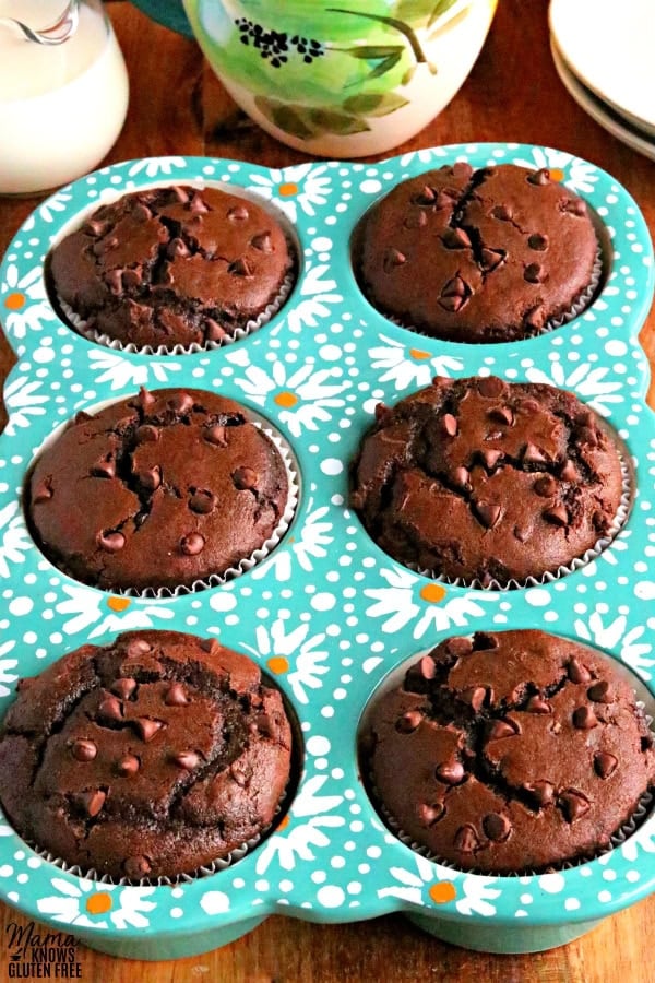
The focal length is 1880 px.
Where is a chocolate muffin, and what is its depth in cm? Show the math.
Position in the image: (488, 481)
Opposite edges: (353, 478), (621, 481)
Apparent size = sqrt((621 - 353)**2 + (481 - 478)**2) = 268 px
True size ~ 7.8 cm
Depth = focal length * true size / apparent size = 1880 * 7.8 / 268 = 54.7 cm
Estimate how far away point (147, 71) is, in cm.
73.3
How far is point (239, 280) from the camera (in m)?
0.597
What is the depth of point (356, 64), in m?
0.624
